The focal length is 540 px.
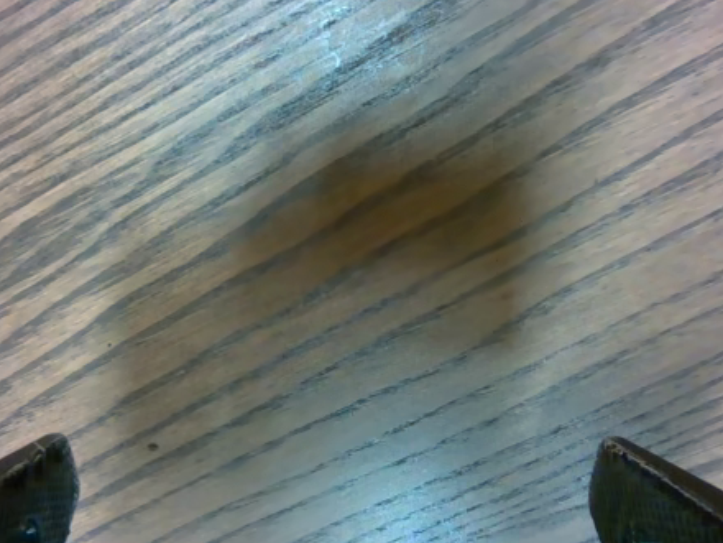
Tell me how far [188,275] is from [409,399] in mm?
61

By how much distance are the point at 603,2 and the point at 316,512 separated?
5.30 inches

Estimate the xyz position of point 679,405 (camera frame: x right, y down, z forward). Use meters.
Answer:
(0.074, 0.031, 0.129)

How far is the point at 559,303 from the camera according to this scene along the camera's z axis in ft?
0.407

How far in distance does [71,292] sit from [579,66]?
126mm

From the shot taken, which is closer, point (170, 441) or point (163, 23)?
point (163, 23)

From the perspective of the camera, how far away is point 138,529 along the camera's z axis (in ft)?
0.458

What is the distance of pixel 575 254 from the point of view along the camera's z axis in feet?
0.399

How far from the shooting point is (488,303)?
124mm

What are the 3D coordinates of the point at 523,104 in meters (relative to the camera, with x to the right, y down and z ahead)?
(0.034, -0.035, 0.115)

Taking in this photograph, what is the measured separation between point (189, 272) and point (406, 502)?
7.9 cm

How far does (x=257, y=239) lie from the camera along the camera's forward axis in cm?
12.2

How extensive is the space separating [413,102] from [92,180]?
75mm

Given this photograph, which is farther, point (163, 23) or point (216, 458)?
point (216, 458)

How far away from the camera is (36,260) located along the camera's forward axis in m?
0.124

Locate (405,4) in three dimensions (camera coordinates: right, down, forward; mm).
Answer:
(9, -55, 111)

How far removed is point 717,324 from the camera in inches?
4.90

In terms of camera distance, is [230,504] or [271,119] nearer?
[271,119]

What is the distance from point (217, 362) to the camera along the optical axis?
12.9 cm

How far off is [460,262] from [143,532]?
11.0cm

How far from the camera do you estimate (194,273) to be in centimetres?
12.4
